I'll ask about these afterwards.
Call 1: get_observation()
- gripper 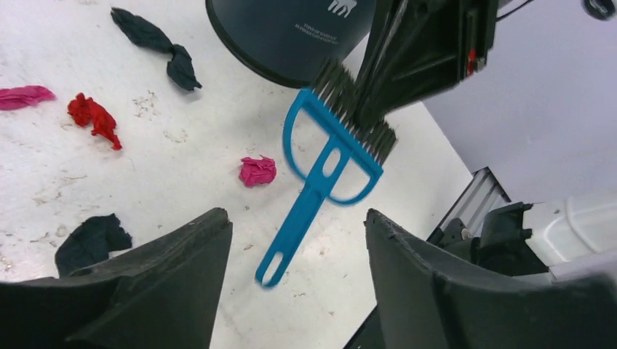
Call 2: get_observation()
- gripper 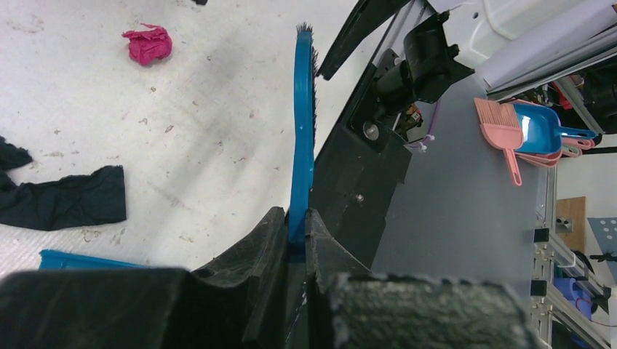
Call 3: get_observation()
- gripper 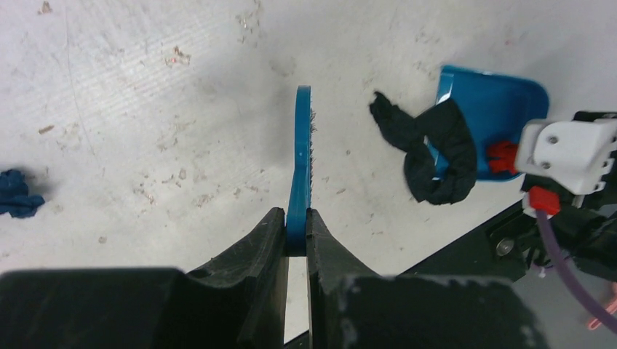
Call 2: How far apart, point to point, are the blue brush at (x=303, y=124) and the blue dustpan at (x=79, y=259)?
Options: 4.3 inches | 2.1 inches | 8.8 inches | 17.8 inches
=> 8.8 inches
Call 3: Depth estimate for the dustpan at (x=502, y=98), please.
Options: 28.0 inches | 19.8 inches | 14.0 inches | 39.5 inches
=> 14.0 inches
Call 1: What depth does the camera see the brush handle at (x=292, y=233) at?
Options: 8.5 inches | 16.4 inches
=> 8.5 inches
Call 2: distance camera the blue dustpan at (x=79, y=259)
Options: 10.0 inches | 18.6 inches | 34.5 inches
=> 10.0 inches
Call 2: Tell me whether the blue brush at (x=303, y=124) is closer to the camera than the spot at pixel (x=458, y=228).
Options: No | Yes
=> Yes
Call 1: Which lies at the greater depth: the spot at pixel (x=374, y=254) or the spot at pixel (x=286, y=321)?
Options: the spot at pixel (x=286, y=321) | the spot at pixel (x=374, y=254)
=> the spot at pixel (x=286, y=321)
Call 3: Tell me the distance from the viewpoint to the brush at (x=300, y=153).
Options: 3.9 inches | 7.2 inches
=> 7.2 inches
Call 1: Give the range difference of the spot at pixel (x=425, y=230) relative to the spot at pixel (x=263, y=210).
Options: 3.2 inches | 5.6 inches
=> 5.6 inches
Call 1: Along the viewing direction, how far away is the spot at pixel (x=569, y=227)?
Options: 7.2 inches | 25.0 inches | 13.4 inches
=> 13.4 inches
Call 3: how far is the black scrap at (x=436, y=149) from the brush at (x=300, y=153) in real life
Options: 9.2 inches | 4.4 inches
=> 9.2 inches
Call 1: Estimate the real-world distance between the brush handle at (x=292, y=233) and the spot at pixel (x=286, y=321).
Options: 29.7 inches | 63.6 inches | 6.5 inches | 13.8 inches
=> 6.5 inches
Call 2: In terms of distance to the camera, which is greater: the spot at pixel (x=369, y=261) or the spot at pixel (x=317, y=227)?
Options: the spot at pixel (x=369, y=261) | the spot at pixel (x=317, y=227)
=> the spot at pixel (x=369, y=261)
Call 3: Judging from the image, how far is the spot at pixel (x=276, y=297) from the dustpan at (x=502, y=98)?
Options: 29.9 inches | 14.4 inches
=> 14.4 inches
